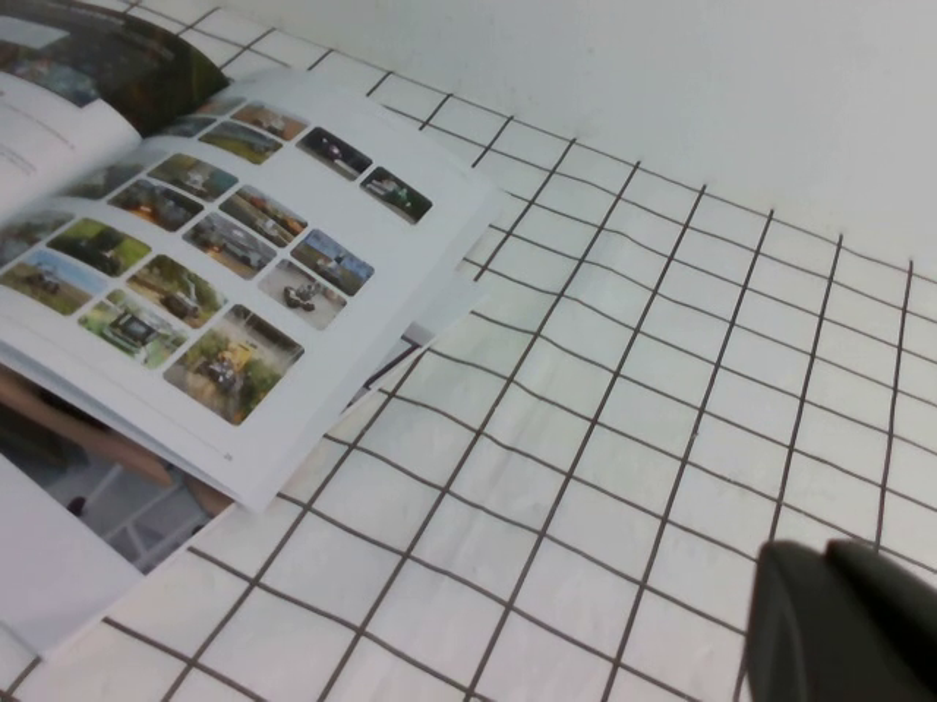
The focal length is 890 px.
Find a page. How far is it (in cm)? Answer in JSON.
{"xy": [215, 285], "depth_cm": 43.0}
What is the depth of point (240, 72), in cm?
63.0
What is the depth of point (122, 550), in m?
0.357
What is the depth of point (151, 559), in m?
0.357
